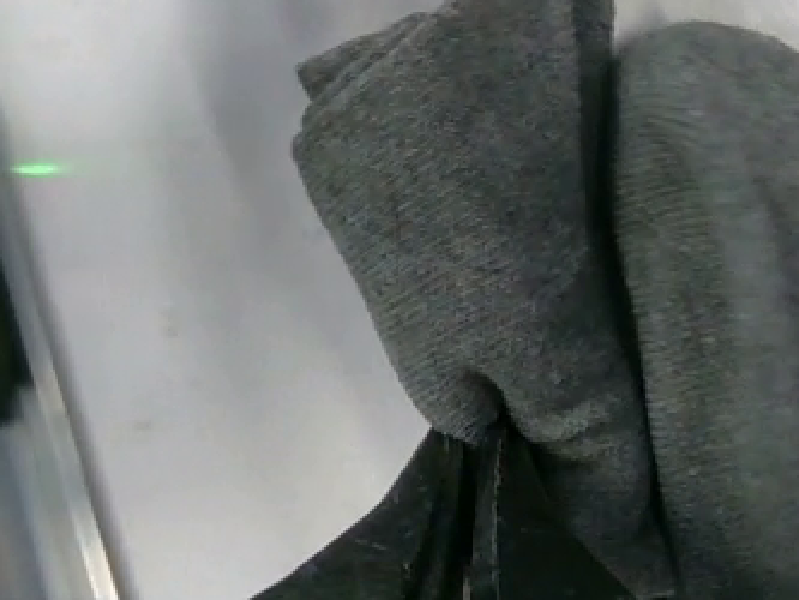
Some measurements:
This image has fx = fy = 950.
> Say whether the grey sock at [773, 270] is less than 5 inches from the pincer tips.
Yes.
